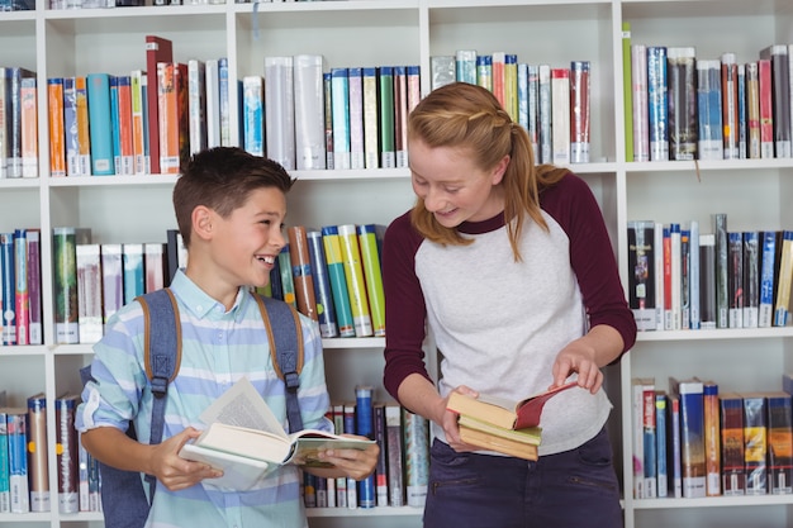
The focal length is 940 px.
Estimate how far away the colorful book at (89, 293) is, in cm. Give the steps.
Opposite edges: (87, 244), (91, 344)
Physical size: about 26.6 cm
Size in the image = sqrt((91 - 87)^2 + (344 - 244)^2) = 100 px
Distance = focal length * physical size / size in the image = 940 * 26.6 / 100 = 250.0 cm
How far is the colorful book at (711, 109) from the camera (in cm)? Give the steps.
Opposite edges: (708, 60), (711, 160)
Physical size: about 26.4 cm
Size in the image = sqrt((711 - 708)^2 + (160 - 60)^2) = 100 px
Distance = focal length * physical size / size in the image = 940 * 26.4 / 100 = 248.2 cm
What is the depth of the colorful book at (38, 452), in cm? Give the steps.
Opposite edges: (35, 395), (40, 512)
Physical size: about 31.3 cm
Size in the image = sqrt((40 - 35)^2 + (512 - 395)^2) = 117 px
Distance = focal length * physical size / size in the image = 940 * 31.3 / 117 = 251.5 cm
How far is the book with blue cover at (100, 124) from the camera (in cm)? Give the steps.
Opposite edges: (97, 73), (103, 175)
Physical size: about 27.3 cm
Size in the image = sqrt((103 - 97)^2 + (175 - 73)^2) = 102 px
Distance = focal length * physical size / size in the image = 940 * 27.3 / 102 = 251.6 cm
